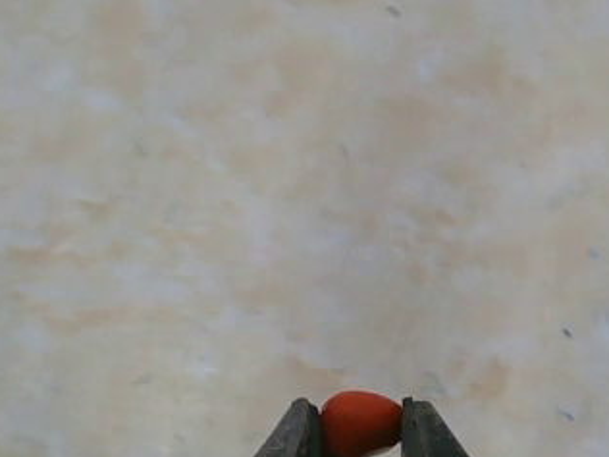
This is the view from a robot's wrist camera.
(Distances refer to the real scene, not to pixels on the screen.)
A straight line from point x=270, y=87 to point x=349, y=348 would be 135 mm long.
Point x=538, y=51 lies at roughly 340 mm from the camera.
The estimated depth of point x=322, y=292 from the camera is 346 mm.
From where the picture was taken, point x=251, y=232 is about 366 mm away.
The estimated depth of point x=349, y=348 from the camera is 335 mm.
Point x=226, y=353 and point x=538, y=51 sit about 199 mm from each other.
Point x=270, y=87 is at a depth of 382 mm.
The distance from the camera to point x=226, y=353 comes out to 355 mm.
